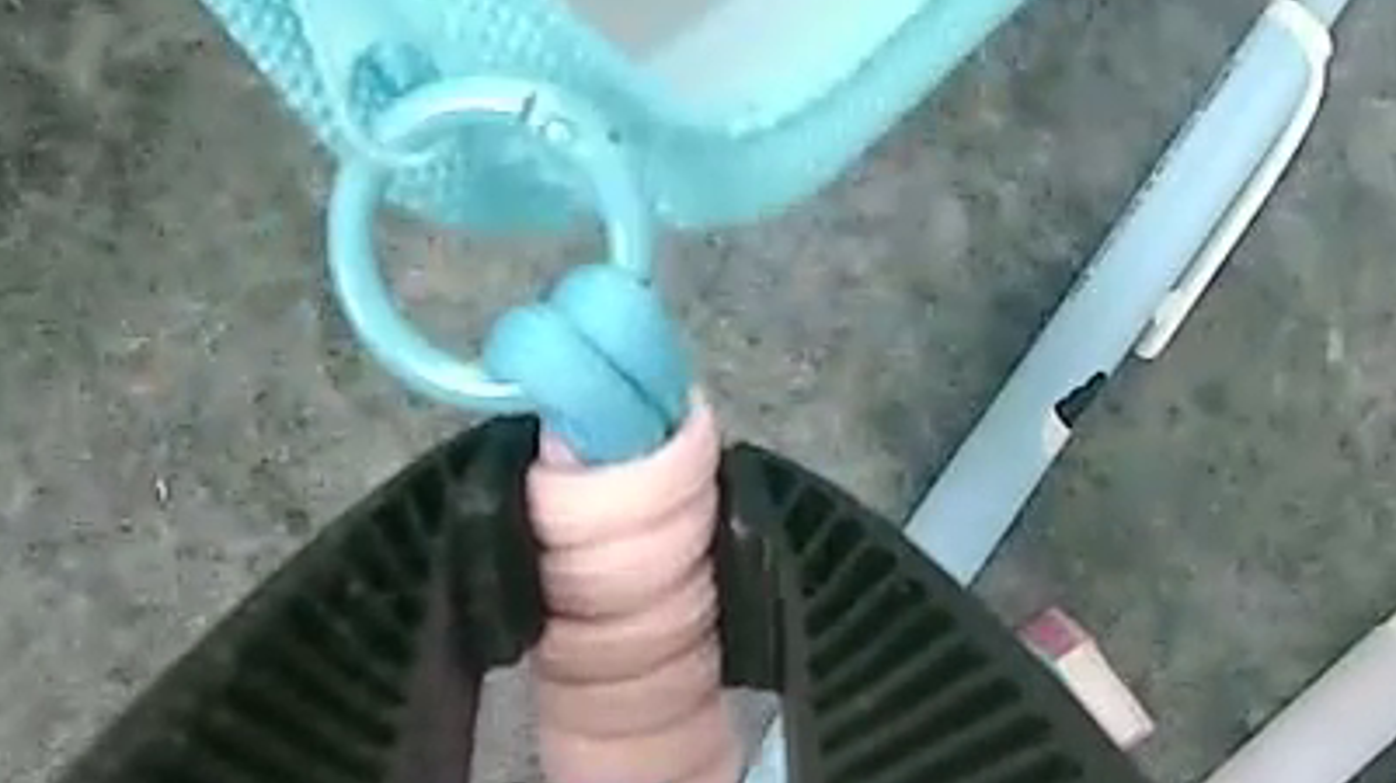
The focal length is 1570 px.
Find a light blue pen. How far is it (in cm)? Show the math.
Pixel: (1206, 193)
Endpoints: (1112, 234), (1200, 296)
Apparent span = sqrt((1200 - 1112)^2 + (296 - 234)^2) = 108 px
Physical span: about 1.5 cm
Depth = focal length * physical span / apparent span = 1570 * 1.5 / 108 = 21.8 cm
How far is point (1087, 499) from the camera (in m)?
0.21
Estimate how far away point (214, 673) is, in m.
0.10
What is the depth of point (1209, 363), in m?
0.21
